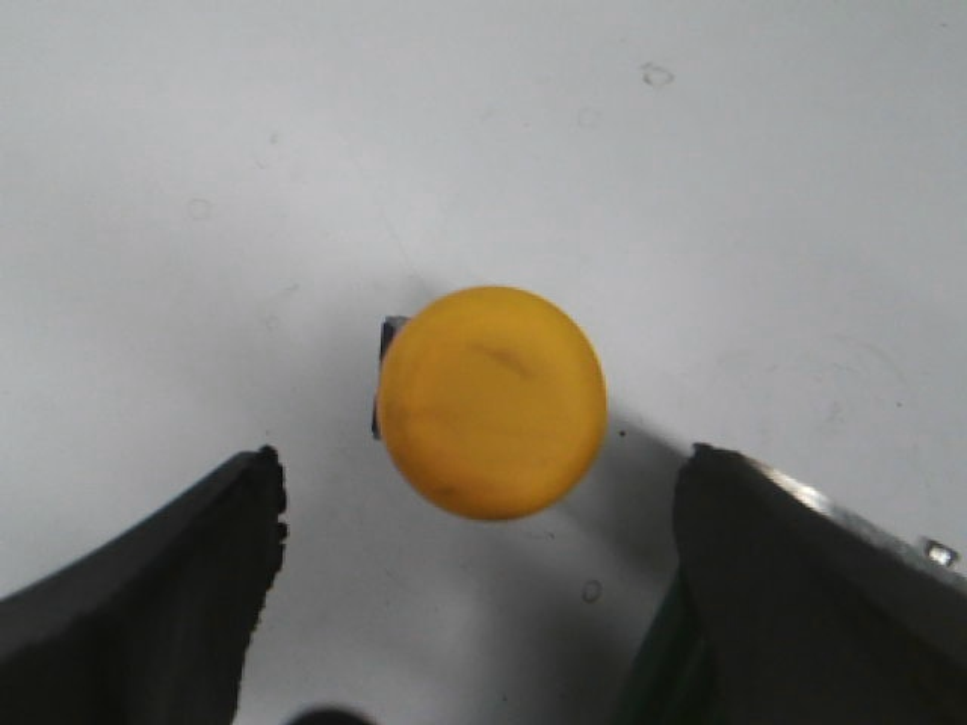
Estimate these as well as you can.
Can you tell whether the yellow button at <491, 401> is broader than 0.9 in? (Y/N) Y
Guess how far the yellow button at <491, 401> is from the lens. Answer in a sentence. Looking through the camera, the yellow button at <491, 401> is about 12.0 cm away.
